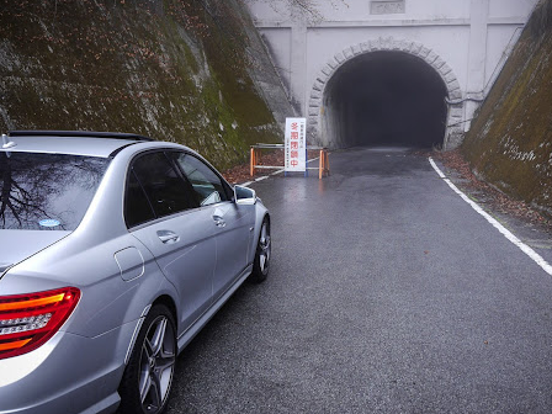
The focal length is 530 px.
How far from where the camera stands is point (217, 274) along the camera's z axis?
13.9ft

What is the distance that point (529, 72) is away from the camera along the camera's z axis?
17180mm

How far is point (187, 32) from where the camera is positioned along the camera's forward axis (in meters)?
19.2

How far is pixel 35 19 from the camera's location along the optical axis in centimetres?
1094

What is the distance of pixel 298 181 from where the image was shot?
1445 centimetres

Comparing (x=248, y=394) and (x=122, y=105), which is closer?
(x=248, y=394)

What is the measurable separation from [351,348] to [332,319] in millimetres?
592

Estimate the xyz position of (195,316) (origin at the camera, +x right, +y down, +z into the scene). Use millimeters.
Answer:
(-570, 776, 3787)

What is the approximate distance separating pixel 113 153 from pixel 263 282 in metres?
2.73

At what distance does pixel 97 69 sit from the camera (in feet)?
40.1

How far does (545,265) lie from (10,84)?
29.2ft

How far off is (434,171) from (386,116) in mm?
34226

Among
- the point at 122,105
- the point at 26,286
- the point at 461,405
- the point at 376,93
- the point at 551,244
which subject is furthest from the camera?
the point at 376,93

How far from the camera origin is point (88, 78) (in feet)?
38.3

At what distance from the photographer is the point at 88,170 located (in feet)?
10.5

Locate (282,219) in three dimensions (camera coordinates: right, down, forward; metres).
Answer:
(0.12, 0.22, 9.07)

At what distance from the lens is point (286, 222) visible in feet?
29.1

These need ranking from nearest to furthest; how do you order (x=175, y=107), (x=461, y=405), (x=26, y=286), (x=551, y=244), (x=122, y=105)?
1. (x=26, y=286)
2. (x=461, y=405)
3. (x=551, y=244)
4. (x=122, y=105)
5. (x=175, y=107)

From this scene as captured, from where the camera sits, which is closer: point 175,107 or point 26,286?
point 26,286

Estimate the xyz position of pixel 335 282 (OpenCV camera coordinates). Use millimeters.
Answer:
(644, 813, 5606)

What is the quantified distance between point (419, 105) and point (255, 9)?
2380cm

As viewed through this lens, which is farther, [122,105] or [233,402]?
[122,105]

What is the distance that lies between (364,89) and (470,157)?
2141 centimetres
